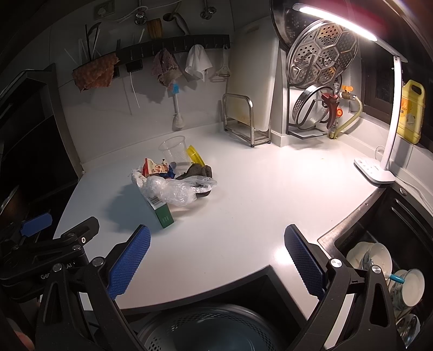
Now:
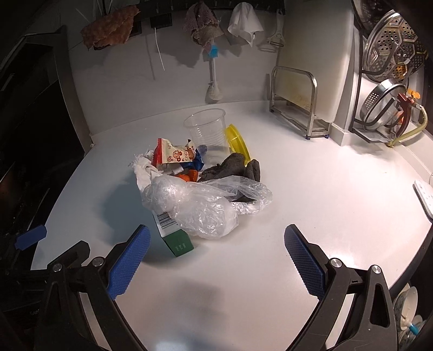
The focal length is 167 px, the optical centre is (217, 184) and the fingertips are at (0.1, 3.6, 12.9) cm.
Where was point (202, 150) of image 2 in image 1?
[173, 165]
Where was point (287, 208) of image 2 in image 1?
[232, 192]
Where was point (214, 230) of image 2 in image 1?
[182, 199]
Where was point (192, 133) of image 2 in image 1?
[165, 154]
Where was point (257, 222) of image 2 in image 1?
[212, 202]
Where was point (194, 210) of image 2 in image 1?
[171, 190]
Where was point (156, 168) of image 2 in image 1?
[145, 177]
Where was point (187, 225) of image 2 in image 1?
[168, 198]
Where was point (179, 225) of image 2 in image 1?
[164, 201]
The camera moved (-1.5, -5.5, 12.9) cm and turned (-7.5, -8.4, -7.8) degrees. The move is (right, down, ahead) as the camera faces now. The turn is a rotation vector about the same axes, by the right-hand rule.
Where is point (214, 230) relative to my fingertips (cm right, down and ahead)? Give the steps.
In image 1: (182, 199)
Lens distortion: small
With the camera's turn undone = (182, 199) rotated by (7.5, 8.4, 7.8) degrees = (207, 174)
Shift in y = 174 - 230 = -56 px
Pixels from centre = 174 - 184 = -10 px
Depth = (focal length * move down - pixels from centre * move ahead) / shift = (167 * (-5.5) - (-10) * 12.9) / (-56) = (-918.5 - (-129)) / (-56) = -789.5 / (-56) = 14.1 cm
Right of the camera = (x - centre x) * depth / focal length = (214 - 217) * 14.1 / 167 = -0.3 cm
Down from the camera = (y - centre y) * depth / focal length = (230 - 184) * 14.1 / 167 = 3.9 cm
Offset = (right, down, depth) - fingertips = (-0.3, 3.9, 14.1) - (0.1, 3.6, 12.9) = (-0.4, 0.3, 1.2) cm
If I closed now, would that point be between the fingertips? maybe
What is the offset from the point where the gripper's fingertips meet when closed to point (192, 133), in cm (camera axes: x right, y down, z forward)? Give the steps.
In image 1: (165, 154)
Lens distortion: small
With the camera's turn undone = (165, 154) rotated by (7.5, 8.4, 7.8) degrees = (195, 127)
Shift in y = 127 - 133 = -6 px, too small to triangulate
Depth by eye ~ 24.3 cm
Right of the camera ~ -3.8 cm
Down from the camera ~ -7.7 cm
Offset = (right, down, depth) - fingertips = (-3.8, -7.7, 24.3) - (0.1, 3.6, 12.9) = (-3.9, -11.3, 11.4) cm
If I closed now, would that point be between the fingertips? no
